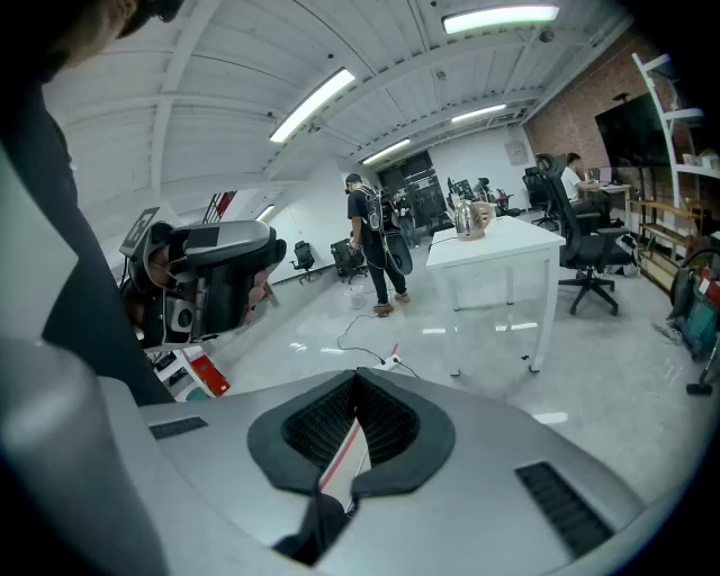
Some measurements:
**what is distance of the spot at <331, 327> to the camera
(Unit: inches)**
The camera is 88.8 inches from the spot at <331, 327>.

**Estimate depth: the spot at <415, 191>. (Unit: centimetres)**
Maybe 514.1 centimetres.

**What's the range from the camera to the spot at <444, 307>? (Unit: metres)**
Somewhere near 0.778 metres.

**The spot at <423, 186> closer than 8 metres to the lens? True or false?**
true

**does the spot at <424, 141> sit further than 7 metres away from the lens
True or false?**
false

